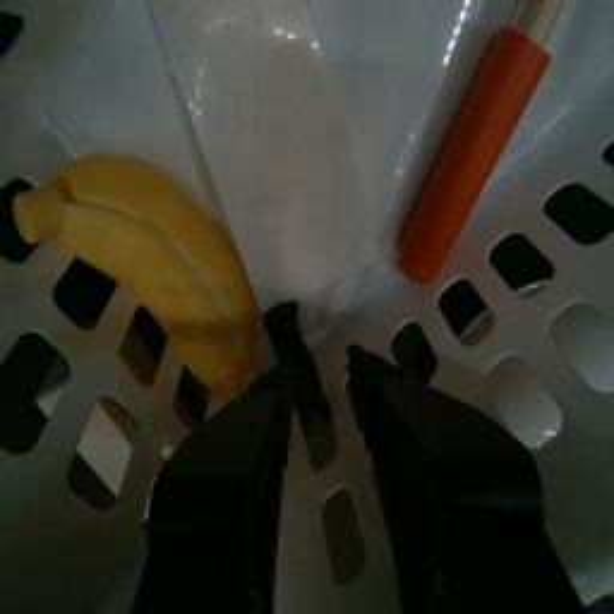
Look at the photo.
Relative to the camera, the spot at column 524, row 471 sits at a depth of 0.072 m.
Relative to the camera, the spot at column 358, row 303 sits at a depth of 0.168 m.
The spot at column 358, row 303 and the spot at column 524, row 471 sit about 0.101 m from each other.
